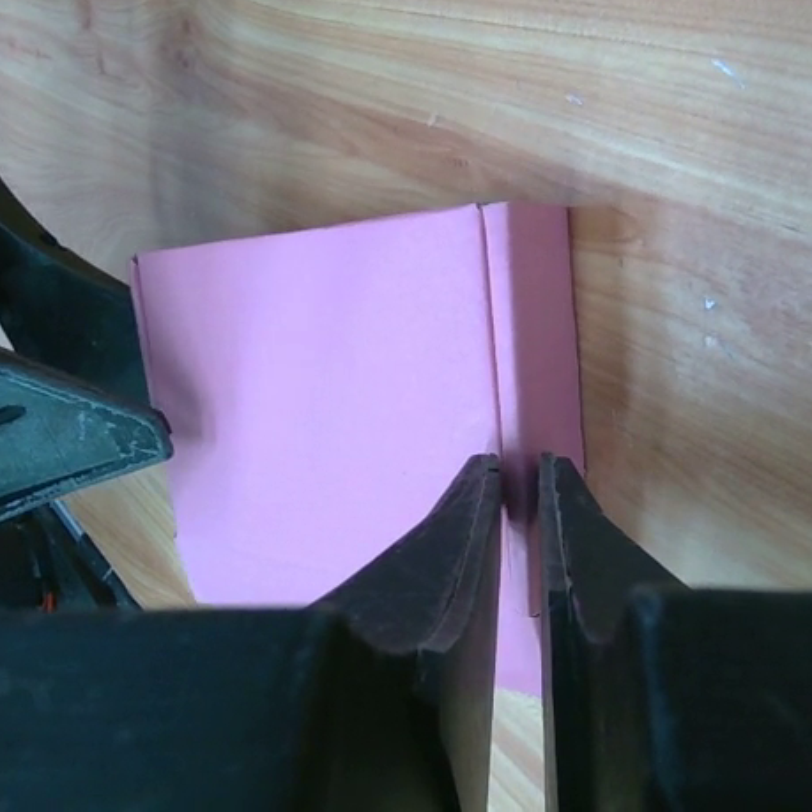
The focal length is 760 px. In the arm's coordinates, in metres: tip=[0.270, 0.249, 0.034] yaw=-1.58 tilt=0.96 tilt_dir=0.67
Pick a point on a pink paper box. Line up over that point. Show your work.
Pink paper box: pixel (363, 352)
Spot straight below the gripper: (571, 448)
Error right in the picture ~ -0.033 m
Error up in the picture ~ 0.022 m
Picture right, in the arm's axes = (cos(yaw), sin(yaw)) = (cos(-1.58), sin(-1.58)) = (-0.009, -1.000)
Picture up, in the arm's axes = (-sin(yaw), cos(yaw)) = (1.000, -0.009)
Move = error right * picture right + error up * picture up = -0.033 * (-0.009, -1.000) + 0.022 * (1.000, -0.009) = (0.022, 0.033) m
Target = tip + move = (0.270, 0.249) + (0.022, 0.033) = (0.292, 0.282) m
Length of the move = sqrt(0.022**2 + 0.033**2) = 0.040 m
Lined up to begin with (within 0.02 m)? 0.040 >= 0.02, so no
